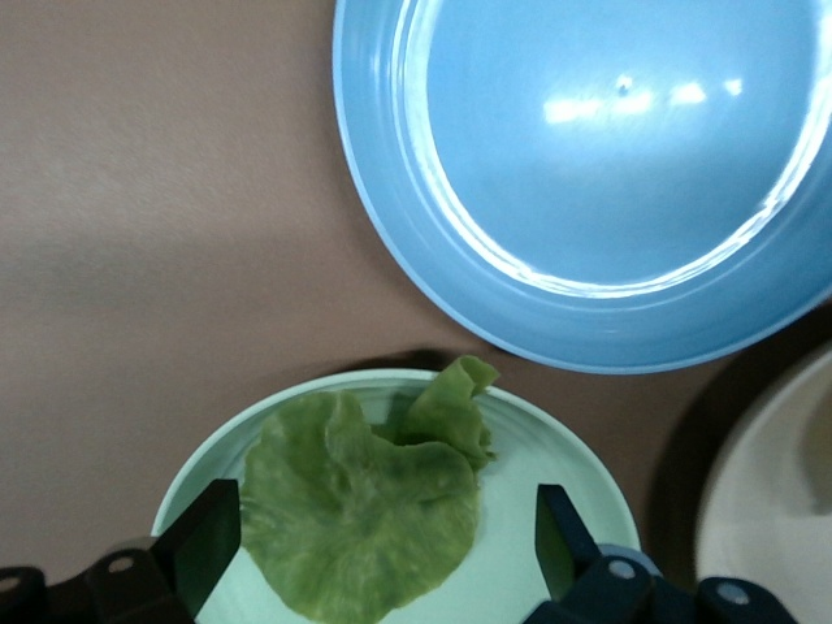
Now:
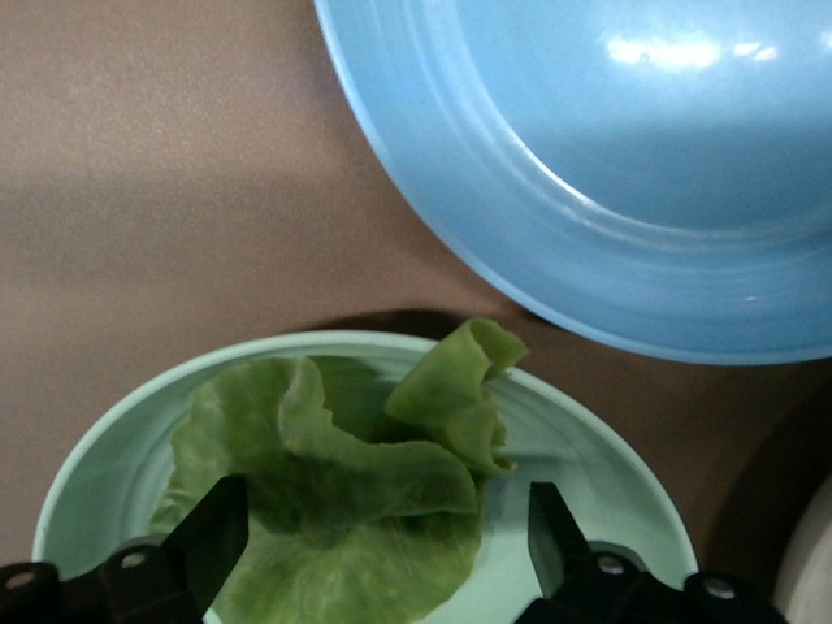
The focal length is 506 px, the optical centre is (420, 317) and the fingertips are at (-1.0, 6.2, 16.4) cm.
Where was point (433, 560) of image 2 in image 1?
[444, 535]
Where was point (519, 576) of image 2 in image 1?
[511, 547]
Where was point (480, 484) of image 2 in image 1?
[476, 471]
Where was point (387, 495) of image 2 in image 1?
[409, 485]
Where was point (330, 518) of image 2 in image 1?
[365, 508]
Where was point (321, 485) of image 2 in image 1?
[359, 483]
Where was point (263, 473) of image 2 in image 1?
[314, 479]
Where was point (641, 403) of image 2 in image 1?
[586, 407]
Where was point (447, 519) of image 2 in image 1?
[453, 500]
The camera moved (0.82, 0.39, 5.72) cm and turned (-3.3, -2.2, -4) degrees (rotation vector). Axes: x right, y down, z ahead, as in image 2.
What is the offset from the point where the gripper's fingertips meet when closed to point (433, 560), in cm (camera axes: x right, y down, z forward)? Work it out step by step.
In image 1: (444, 535)
Lens distortion: small
With the camera's turn undone = (444, 535) rotated by (3.3, 2.2, 4) degrees = (449, 503)
Shift in y = 503 − 560 = -57 px
Pixels from centre = 503 − 317 = 186 px
Depth = (focal length × move down − pixels from centre × move ahead) / shift = (506 × 0.39 − 186 × 5.72) / (-57) = (197.34 − 1063.92) / (-57) = -866.58 / (-57) = 15.2 cm
Right of the camera = (x − centre x) × depth / focal length = (433 − 420) × 15.2 / 506 = 0.4 cm
Down from the camera = (y − centre y) × depth / focal length = (560 − 317) × 15.2 / 506 = 7.3 cm
Offset = (right, down, depth) − fingertips = (0.4, 7.3, 15.2) − (-1.0, 6.2, 16.4) = (1.4, 1.1, -1.2) cm
If I closed now, would that point be between the fingertips? maybe
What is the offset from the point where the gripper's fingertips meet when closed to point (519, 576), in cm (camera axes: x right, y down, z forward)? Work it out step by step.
In image 1: (511, 547)
Lens distortion: small
With the camera's turn undone = (511, 547) rotated by (3.3, 2.2, 4) degrees = (514, 520)
Shift in y = 520 − 576 = -56 px
Pixels from centre = 520 − 317 = 203 px
Depth = (focal length × move down − pixels from centre × move ahead) / shift = (506 × 0.39 − 203 × 5.72) / (-56) = (197.34 − 1161.16) / (-56) = -963.82 / (-56) = 17.2 cm
Right of the camera = (x − centre x) × depth / focal length = (519 − 420) × 17.2 / 506 = 3.4 cm
Down from the camera = (y − centre y) × depth / focal length = (576 − 317) × 17.2 / 506 = 8.8 cm
Offset = (right, down, depth) − fingertips = (3.4, 8.8, 17.2) − (-1.0, 6.2, 16.4) = (4.4, 2.6, 0.8) cm
If I closed now, would that point be between the fingertips? no
